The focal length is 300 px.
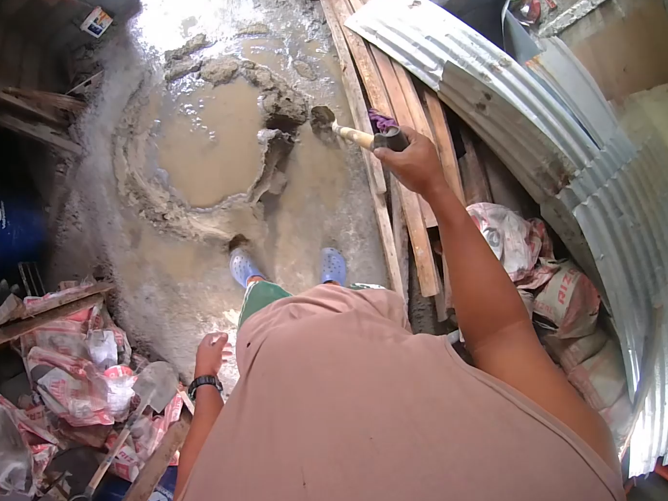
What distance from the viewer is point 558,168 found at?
36.35 inches

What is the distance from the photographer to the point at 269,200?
1.408 metres

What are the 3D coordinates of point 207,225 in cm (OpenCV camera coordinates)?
(-60.7, -11.9, 134.5)

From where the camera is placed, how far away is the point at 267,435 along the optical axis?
0.224 metres

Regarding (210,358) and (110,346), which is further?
(110,346)

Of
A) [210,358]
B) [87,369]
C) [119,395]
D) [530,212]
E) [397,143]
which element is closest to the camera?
[397,143]

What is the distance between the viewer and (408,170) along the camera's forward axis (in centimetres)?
43.3

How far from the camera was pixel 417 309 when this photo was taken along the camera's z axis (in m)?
1.521

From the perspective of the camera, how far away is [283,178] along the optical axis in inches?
55.42

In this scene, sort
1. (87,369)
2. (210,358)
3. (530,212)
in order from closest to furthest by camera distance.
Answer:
(210,358)
(87,369)
(530,212)

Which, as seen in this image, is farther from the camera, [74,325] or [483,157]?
[483,157]

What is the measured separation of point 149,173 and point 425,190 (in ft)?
4.528

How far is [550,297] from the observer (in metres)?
1.240

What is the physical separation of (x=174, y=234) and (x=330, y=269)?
0.823 metres

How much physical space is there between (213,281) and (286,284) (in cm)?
37.6

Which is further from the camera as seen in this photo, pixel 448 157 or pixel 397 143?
pixel 448 157

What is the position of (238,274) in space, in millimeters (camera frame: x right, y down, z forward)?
(-446, 114, 1346)

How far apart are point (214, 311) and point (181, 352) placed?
32.7 centimetres

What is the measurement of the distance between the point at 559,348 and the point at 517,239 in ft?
2.415

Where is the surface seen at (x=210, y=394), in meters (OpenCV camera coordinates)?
(-0.233, 0.276, 0.486)

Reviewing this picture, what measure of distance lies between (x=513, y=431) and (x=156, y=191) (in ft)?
5.097

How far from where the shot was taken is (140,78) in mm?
1302

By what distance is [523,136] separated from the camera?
0.978m
